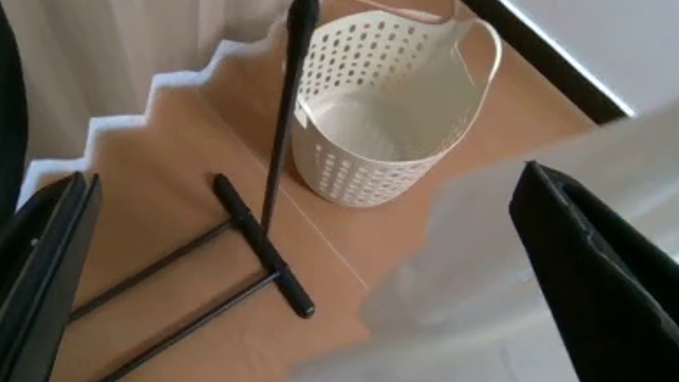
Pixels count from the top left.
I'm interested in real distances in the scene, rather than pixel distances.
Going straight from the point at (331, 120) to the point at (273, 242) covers 37 centimeters.
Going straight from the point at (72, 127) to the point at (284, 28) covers 68 centimeters.
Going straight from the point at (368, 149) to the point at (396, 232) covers 23 centimeters.
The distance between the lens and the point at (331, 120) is 152 centimeters.
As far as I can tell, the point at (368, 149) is 151 centimeters from the camera.
